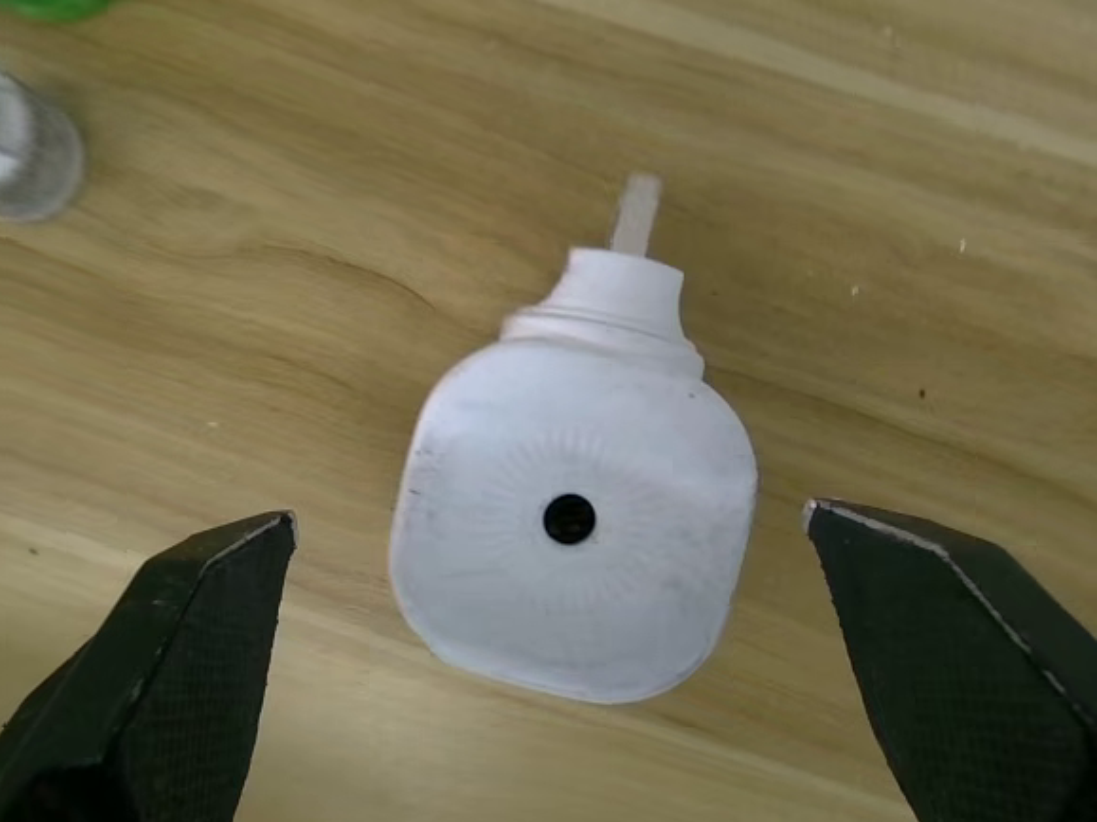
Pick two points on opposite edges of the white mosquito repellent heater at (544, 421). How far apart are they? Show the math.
Real span ~ 4.7 cm
Edge pixels: (430, 394), (754, 471)
Span in the image = sqrt((754 - 430)**2 + (471 - 394)**2) = 333 px
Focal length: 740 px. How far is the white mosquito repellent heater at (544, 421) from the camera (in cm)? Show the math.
Depth = focal length * real span / span in the image = 740 * 4.7 / 333 = 10.4 cm
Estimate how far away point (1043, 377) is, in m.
0.147
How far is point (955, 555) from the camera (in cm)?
7.5
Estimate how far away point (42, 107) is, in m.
0.140
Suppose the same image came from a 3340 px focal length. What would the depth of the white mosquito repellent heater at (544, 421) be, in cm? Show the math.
Depth = focal length * real span / span in the image = 3340 * 4.7 / 333 = 47.1 cm
